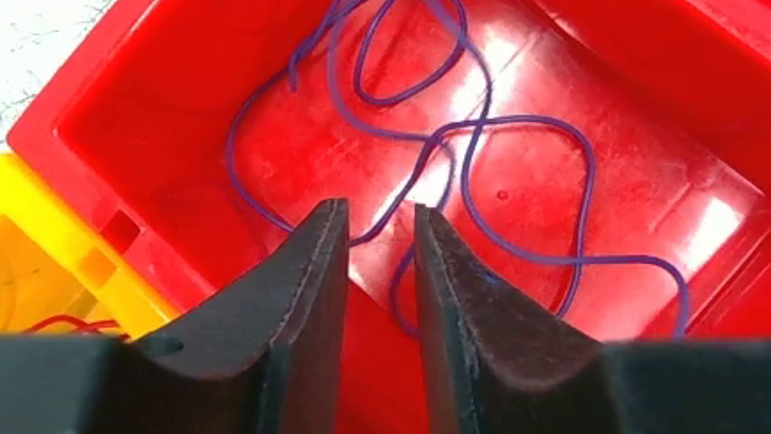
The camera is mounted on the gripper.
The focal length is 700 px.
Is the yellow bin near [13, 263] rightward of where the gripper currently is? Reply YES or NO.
NO.
